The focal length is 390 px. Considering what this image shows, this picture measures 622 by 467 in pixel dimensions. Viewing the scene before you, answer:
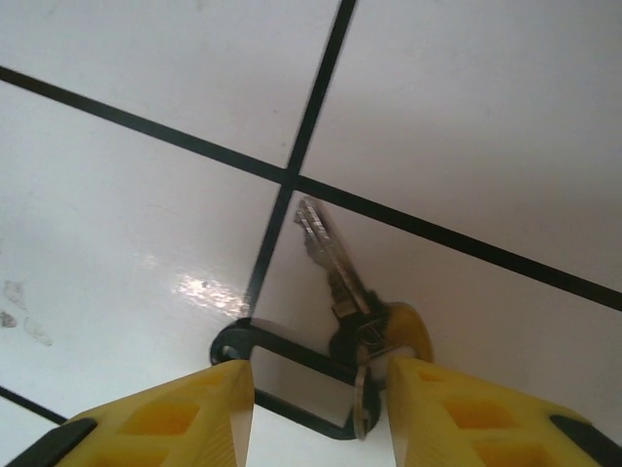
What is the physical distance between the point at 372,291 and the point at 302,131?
0.043 meters

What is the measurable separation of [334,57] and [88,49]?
6.6 cm

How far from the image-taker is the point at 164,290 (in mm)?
109

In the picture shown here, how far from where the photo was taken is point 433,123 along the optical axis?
88 mm

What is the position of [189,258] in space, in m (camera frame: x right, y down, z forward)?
(-0.034, 0.006, 0.106)

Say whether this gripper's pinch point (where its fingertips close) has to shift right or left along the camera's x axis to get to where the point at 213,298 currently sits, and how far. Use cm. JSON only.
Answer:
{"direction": "left", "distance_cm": 2.9}

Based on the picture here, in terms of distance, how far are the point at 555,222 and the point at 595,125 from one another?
22 mm

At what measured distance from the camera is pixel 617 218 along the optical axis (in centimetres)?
8.4

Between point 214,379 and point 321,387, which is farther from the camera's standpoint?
point 321,387

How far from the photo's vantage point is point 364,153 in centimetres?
9.2

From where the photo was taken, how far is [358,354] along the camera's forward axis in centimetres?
10.1

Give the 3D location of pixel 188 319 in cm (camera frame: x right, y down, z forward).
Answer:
(-3.5, 2.3, 10.9)

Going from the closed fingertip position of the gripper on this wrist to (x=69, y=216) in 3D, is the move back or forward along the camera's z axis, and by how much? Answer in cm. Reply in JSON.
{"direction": "forward", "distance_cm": 1.8}

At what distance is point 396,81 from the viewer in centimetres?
8.8

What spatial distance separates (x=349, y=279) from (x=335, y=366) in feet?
0.079

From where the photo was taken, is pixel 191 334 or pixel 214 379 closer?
pixel 214 379

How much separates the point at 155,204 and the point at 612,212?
0.111m

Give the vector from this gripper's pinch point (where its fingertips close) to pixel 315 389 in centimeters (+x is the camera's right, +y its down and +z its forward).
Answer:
(-0.1, 0.7, 1.1)

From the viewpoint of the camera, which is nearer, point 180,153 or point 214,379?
point 214,379

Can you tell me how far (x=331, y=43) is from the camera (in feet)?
0.292

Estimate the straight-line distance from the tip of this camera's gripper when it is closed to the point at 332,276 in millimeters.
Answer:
25

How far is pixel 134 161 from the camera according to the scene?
0.341 ft

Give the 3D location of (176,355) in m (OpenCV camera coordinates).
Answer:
(-0.039, 0.035, 0.112)

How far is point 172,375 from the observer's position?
11.4 cm

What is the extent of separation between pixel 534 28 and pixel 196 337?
112 mm
